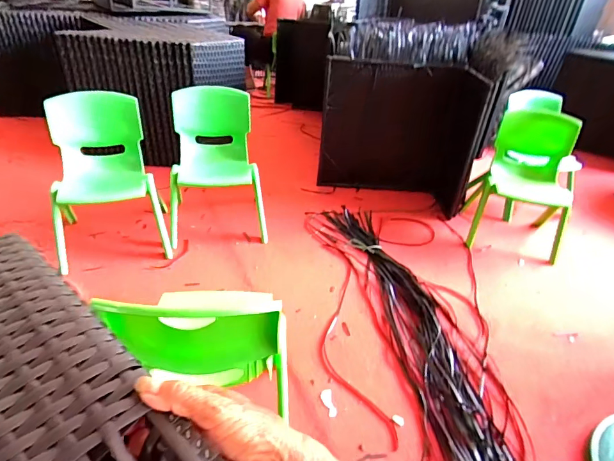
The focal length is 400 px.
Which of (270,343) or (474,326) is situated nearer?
(270,343)

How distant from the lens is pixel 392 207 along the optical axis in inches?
74.11

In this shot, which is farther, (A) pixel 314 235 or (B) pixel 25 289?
(A) pixel 314 235

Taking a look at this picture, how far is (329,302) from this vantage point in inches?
52.15

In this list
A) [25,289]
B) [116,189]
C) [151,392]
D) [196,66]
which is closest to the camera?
[151,392]

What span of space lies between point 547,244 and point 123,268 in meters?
1.522

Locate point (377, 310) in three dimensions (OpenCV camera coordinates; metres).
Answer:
(0.232, 0.261, 1.324)

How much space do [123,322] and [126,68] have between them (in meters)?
1.574

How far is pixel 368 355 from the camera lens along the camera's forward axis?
1.161 meters

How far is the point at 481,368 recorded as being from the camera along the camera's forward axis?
114.5 centimetres

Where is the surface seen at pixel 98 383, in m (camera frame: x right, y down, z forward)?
(-0.143, 0.105, 0.277)

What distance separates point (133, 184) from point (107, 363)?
4.094 ft

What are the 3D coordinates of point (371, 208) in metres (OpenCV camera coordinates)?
(0.297, -0.102, 1.863)

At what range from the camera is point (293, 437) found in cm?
28.2

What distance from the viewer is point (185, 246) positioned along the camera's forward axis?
1525mm

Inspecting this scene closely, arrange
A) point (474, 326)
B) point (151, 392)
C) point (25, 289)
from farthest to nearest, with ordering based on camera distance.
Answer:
point (474, 326) → point (25, 289) → point (151, 392)

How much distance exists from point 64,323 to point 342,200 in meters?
1.651

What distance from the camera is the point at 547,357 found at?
116.4 centimetres

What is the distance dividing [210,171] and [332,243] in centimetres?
54.6

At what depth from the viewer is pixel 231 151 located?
5.194 ft

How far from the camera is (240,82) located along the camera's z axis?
2030 mm

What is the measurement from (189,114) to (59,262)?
70.2 cm

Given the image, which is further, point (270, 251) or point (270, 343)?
point (270, 251)
